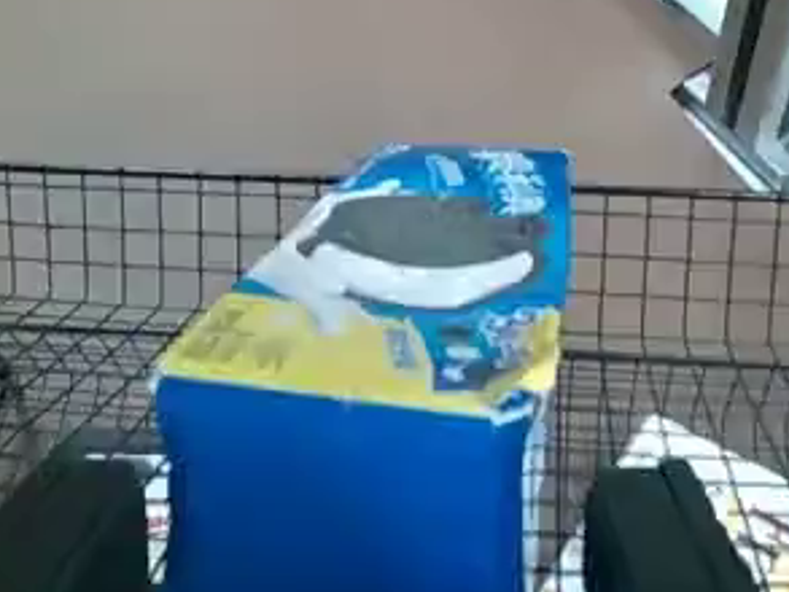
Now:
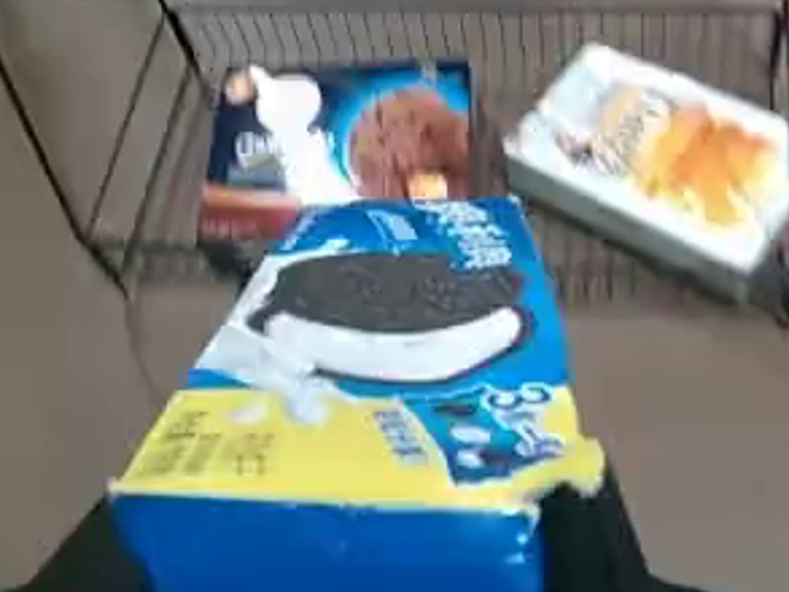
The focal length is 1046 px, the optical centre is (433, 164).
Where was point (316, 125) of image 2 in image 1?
hidden
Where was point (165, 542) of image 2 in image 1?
on the gripper
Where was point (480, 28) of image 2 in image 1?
hidden
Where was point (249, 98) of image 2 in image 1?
hidden
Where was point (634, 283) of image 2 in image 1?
out of view
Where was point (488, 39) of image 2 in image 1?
hidden
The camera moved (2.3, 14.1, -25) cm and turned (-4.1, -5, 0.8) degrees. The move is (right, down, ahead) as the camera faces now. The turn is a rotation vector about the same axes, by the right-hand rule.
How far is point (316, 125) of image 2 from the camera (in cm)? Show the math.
Match in image 1: hidden, so can't triangulate
Depth by eye ≈ 61.8 cm
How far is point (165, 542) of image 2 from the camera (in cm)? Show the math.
Match in image 1: it moves with the camera, so can't triangulate
Depth by eye ≈ 11.5 cm
